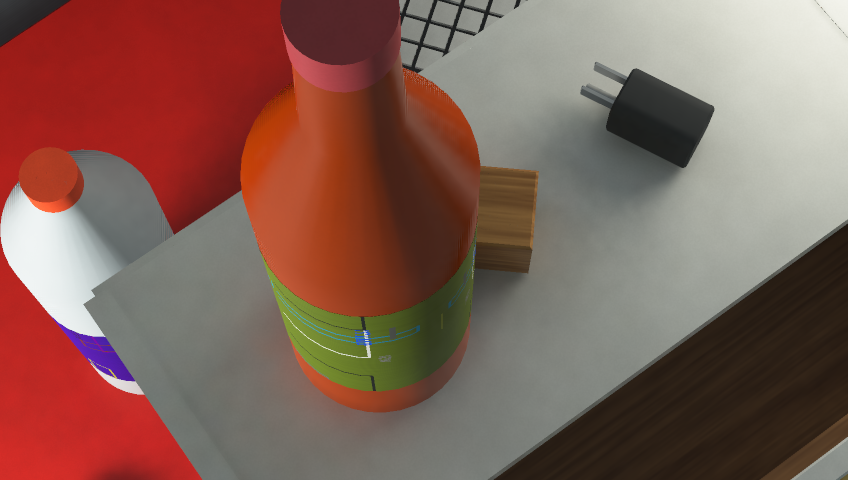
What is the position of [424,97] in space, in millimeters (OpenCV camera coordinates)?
(0, -42, 495)

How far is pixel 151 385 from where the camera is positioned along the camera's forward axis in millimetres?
694

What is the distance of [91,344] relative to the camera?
1000 mm

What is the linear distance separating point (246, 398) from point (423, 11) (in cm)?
55.5

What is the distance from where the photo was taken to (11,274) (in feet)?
3.778

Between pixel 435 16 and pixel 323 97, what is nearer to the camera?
pixel 323 97

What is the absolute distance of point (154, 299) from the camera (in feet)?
2.316

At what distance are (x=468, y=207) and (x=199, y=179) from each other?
678 millimetres

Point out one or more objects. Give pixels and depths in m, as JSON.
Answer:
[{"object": "bottle", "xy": [364, 208], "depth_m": 0.487}, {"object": "cube", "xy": [506, 219], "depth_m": 0.679}]

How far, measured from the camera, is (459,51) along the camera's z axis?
740 mm

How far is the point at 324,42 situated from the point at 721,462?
17.05 inches

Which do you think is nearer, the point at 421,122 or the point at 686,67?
the point at 421,122

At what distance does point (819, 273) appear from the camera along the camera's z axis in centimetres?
81.1

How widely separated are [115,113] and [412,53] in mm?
217

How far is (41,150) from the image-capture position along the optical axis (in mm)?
846

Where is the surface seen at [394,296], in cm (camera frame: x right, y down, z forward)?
(-0.9, 1.8, 53.0)

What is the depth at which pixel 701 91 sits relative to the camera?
0.733 m

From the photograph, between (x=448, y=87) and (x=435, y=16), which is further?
(x=435, y=16)
